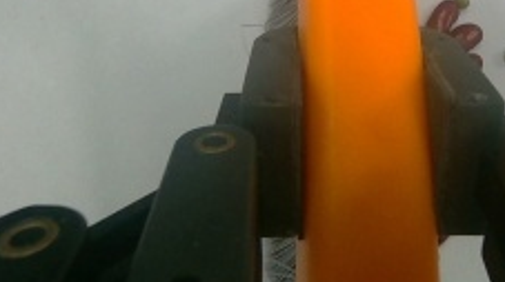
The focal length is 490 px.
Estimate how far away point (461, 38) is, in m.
0.15
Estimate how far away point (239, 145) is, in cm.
7.2
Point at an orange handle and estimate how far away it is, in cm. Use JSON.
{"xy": [365, 267], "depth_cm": 7.5}
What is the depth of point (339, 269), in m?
0.07
